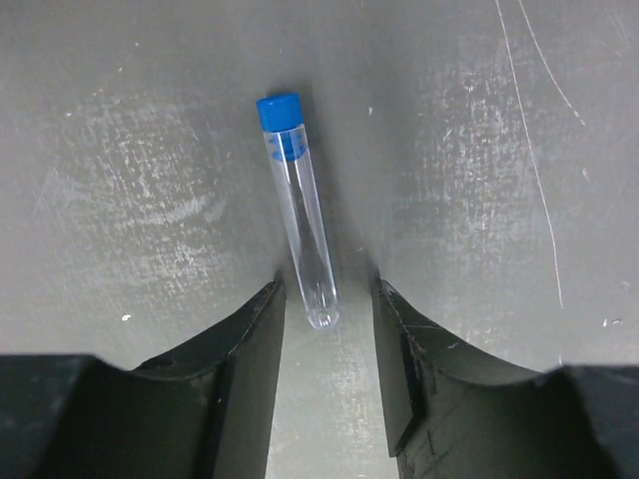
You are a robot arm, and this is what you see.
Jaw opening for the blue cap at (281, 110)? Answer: My estimate is 1.2 centimeters.
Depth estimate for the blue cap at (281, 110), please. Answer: Its depth is about 11.3 centimeters.
